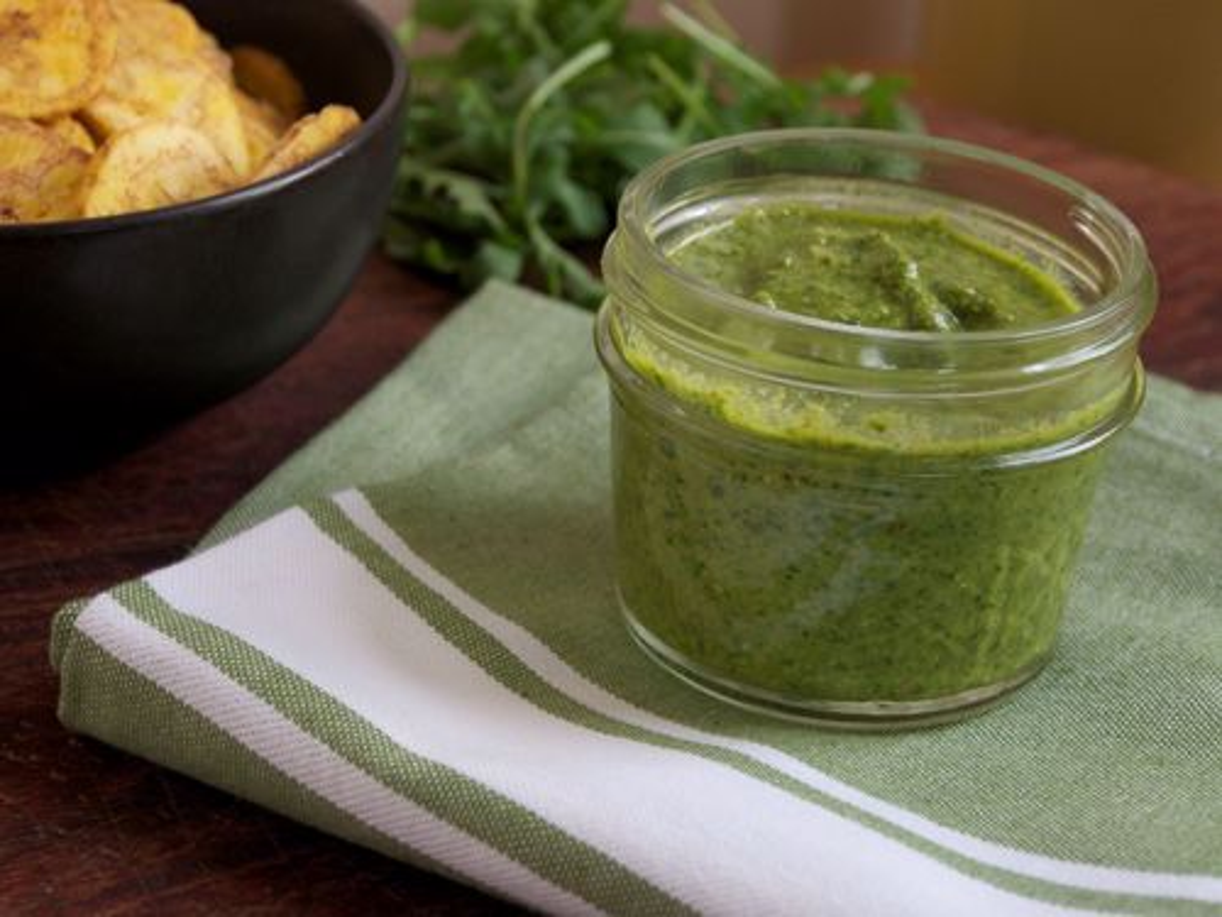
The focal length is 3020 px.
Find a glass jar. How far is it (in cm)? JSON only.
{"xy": [861, 438], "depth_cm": 37.9}
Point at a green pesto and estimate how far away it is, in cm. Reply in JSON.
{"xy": [839, 500], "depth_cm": 38.3}
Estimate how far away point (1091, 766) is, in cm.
39.2
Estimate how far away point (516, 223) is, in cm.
55.0
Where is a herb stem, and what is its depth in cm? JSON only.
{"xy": [538, 103], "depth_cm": 55.5}
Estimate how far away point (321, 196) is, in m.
0.436
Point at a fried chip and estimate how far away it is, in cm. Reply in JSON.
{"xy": [169, 103], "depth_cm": 44.8}
